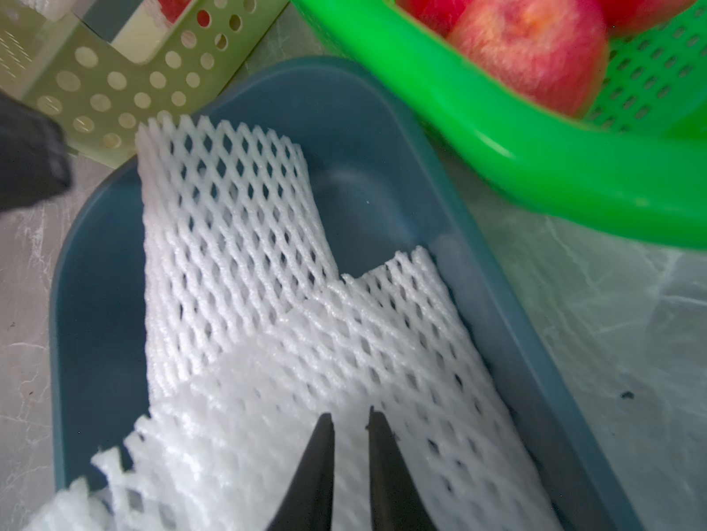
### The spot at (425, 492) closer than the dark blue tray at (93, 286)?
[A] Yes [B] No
[A]

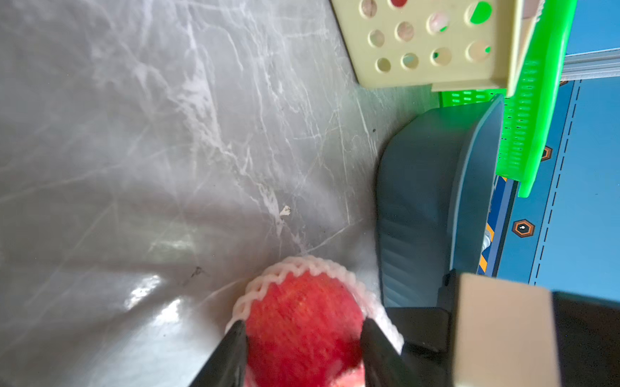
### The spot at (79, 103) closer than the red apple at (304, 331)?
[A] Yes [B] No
[A]

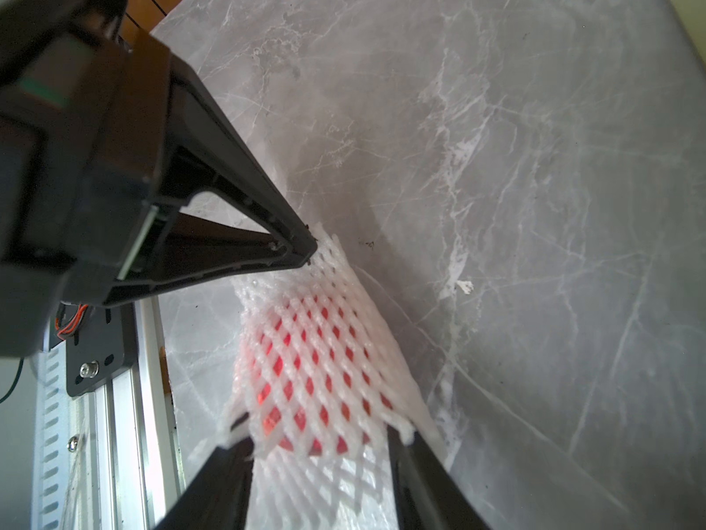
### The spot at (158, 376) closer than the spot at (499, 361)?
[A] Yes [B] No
[B]

